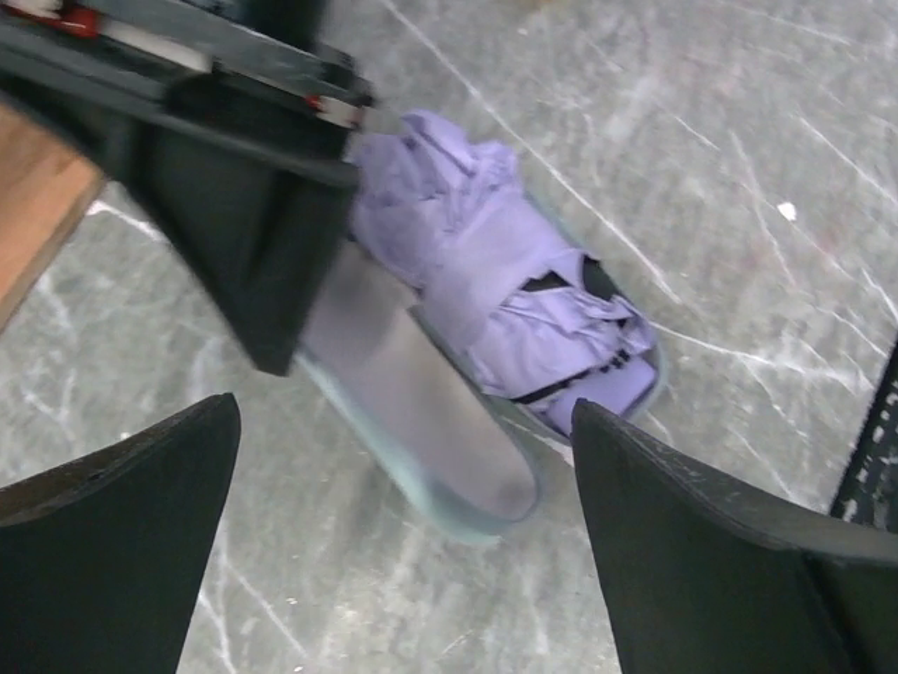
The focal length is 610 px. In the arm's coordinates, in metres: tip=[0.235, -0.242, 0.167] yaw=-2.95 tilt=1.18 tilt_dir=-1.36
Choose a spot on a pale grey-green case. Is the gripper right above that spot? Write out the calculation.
Pale grey-green case: at (451, 450)
Spot straight below the gripper: (433, 468)
Gap right in the picture ~ 0.009 m
Gap up in the picture ~ 0.009 m
Picture right, in the arm's axes = (cos(yaw), sin(yaw)) = (cos(-2.95), sin(-2.95)) = (-0.982, -0.190)
Picture up, in the arm's axes = (-sin(yaw), cos(yaw)) = (0.190, -0.982)
Move = gap right * picture right + gap up * picture up = 0.009 * (-0.982, -0.190) + 0.009 * (0.190, -0.982) = (-0.007, -0.011) m
Goal = tip + move = (0.235, -0.242) + (-0.007, -0.011) = (0.228, -0.253) m
Length of the move = sqrt((-0.007)**2 + (-0.011)**2) = 0.013 m
Lined up (within 0.02 m)? 0.013 < 0.02, so yes
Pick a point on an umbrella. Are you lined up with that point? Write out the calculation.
Umbrella: at (480, 267)
Spot straight below the gripper: (433, 468)
Gap right in the picture ~ 0.023 m
Gap up in the picture ~ 0.081 m
Picture right, in the arm's axes = (cos(yaw), sin(yaw)) = (cos(-2.95), sin(-2.95)) = (-0.982, -0.190)
Picture up, in the arm's axes = (-sin(yaw), cos(yaw)) = (0.190, -0.982)
Move = gap right * picture right + gap up * picture up = 0.023 * (-0.982, -0.190) + 0.081 * (0.190, -0.982) = (-0.007, -0.084) m
Goal = tip + move = (0.235, -0.242) + (-0.007, -0.084) = (0.228, -0.326) m
Length of the move = sqrt((-0.007)**2 + (-0.084)**2) = 0.084 m
Lined up (within 0.02 m)? 0.084 >= 0.02, so no
